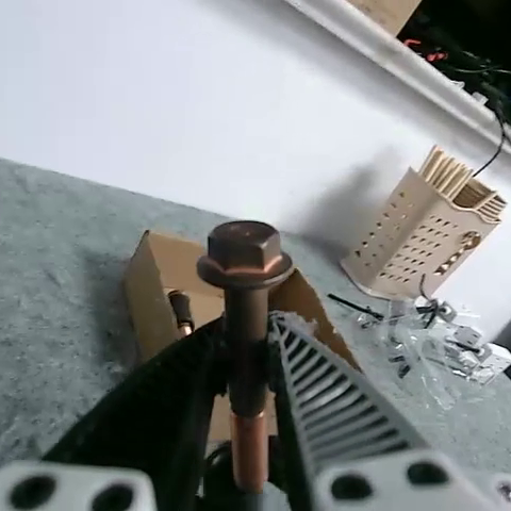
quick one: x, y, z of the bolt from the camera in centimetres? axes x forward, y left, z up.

(11.3, 0.4, -2.3)

